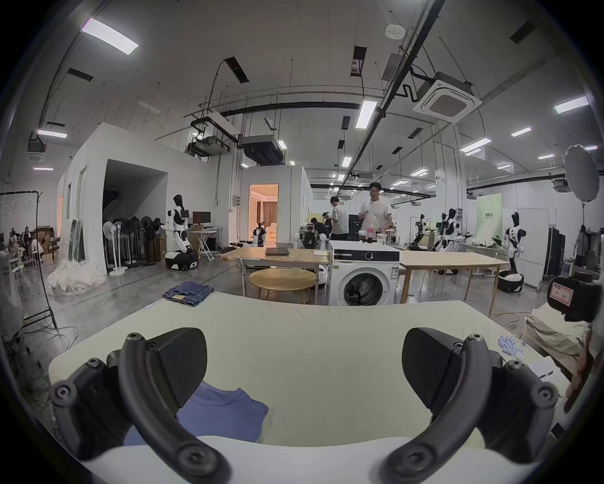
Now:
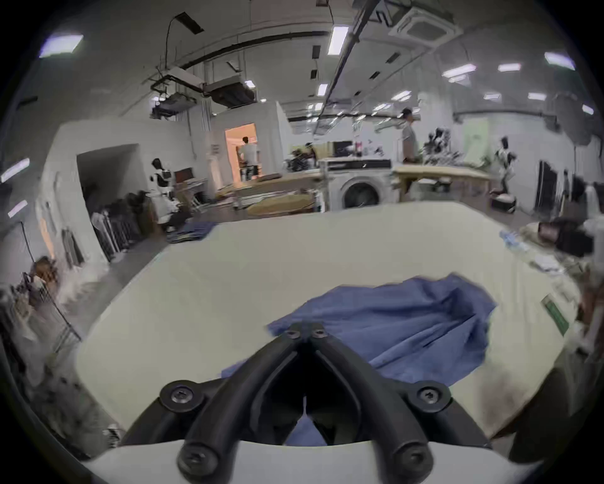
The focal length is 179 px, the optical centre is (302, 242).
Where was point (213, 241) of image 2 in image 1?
[204, 311]
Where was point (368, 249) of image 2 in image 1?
[349, 366]
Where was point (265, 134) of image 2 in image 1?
[286, 197]
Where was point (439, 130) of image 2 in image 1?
[452, 211]
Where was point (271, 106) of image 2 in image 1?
[297, 170]
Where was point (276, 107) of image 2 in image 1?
[301, 172]
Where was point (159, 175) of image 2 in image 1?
[177, 212]
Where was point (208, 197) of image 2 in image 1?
[219, 246]
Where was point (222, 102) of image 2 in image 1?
[252, 157]
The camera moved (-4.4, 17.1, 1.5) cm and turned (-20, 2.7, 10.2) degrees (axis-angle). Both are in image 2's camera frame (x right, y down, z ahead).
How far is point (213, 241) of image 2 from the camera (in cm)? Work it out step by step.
Same point in image 1: (204, 311)
Lens distortion: too large to triangulate
Estimated depth ≈ 84.0 cm
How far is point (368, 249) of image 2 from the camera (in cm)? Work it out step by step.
Same point in image 1: (349, 366)
Lens distortion: too large to triangulate
Estimated depth ≈ 61.5 cm
